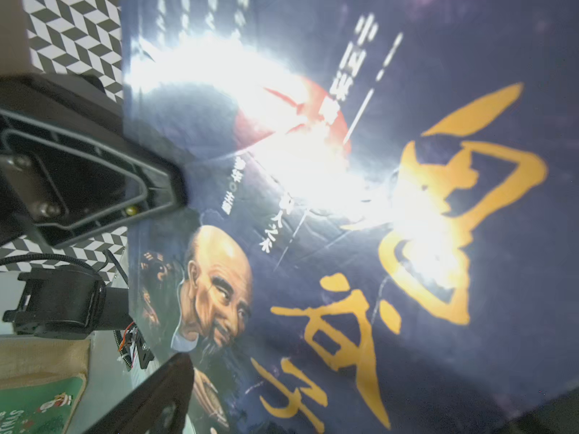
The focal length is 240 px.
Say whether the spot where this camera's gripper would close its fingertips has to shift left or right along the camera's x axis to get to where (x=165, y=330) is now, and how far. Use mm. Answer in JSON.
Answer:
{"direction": "left", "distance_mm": 74}

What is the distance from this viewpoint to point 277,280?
3.14 inches

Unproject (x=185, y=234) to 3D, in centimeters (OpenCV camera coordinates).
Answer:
(-4.5, 0.8, 10.6)

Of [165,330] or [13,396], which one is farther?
[13,396]

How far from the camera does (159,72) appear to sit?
0.083m

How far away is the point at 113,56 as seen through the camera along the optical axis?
20.45 inches

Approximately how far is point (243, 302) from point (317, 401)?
1.60 inches

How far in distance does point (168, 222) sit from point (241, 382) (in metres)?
0.075

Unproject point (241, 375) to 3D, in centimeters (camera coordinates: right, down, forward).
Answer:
(-2.1, 6.5, 10.5)

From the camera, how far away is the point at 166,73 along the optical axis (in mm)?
81

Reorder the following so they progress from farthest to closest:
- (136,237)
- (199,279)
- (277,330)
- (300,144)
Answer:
1. (136,237)
2. (199,279)
3. (277,330)
4. (300,144)

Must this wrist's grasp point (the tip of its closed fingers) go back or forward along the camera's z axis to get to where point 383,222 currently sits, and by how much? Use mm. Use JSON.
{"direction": "back", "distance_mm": 38}

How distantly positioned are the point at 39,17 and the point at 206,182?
0.639 meters

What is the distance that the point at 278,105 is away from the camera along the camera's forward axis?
2.51 inches

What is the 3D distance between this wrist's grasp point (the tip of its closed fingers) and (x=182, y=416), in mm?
44

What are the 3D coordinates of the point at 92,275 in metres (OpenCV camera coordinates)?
(-0.279, 0.078, 0.339)

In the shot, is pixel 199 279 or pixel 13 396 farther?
pixel 13 396

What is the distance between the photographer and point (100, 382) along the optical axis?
46.6 centimetres

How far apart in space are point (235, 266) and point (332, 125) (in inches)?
2.37

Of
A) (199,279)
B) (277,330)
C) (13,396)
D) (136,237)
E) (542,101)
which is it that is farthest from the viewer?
(13,396)

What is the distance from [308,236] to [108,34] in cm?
67.8

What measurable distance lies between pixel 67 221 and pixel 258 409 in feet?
0.411

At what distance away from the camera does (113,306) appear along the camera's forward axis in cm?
35.5

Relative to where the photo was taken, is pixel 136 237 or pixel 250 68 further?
pixel 136 237

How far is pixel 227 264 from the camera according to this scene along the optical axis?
95 millimetres

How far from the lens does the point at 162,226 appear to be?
0.379ft

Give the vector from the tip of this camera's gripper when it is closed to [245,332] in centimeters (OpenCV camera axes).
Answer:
(-1.8, -0.9, 0.3)
